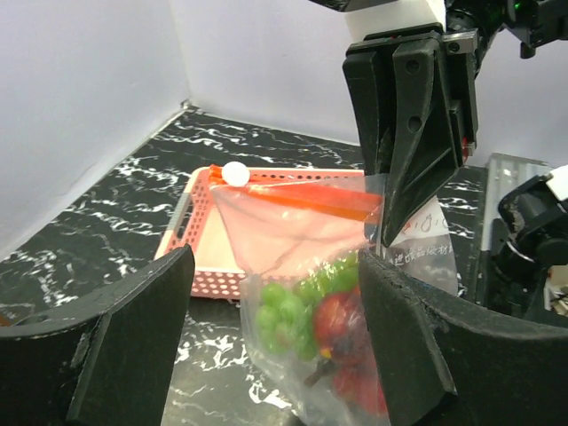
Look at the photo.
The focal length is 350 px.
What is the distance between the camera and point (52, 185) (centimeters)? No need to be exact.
65 centimeters
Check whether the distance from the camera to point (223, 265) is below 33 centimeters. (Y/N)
N
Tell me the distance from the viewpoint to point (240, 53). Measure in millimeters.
786 millimeters
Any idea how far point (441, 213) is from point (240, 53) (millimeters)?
675 millimeters
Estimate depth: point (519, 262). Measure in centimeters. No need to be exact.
45 centimeters
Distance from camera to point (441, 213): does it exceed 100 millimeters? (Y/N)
Y
